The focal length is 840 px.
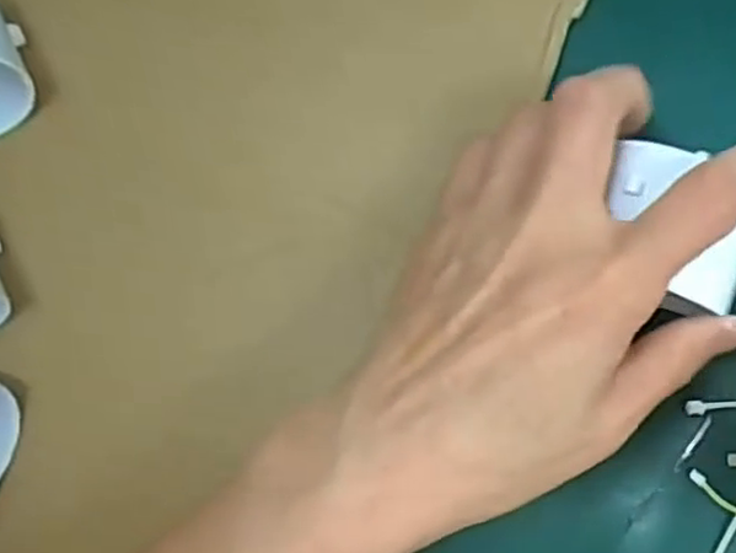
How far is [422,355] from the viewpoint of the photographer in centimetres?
21.1

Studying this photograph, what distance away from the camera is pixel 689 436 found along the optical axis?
25.1 centimetres

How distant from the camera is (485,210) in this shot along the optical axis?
0.224 metres

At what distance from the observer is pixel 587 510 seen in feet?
0.839

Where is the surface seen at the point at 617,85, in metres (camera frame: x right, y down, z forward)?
(0.065, -0.050, 0.221)

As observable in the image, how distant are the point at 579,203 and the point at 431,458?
74 millimetres

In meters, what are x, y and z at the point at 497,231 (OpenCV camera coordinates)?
(0.034, -0.011, 0.219)

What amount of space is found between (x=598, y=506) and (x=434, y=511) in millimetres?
77

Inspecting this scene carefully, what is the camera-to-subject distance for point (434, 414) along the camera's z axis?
20.3 cm

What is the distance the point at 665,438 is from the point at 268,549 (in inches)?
4.96

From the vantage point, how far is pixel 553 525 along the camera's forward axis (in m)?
0.257

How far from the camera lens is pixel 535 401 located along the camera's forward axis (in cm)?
19.9

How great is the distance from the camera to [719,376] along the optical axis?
0.818 ft

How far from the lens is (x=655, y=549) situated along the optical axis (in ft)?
0.824

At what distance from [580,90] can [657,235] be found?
0.136 ft

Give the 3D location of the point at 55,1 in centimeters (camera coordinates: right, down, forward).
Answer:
(-9.6, -8.5, 31.1)
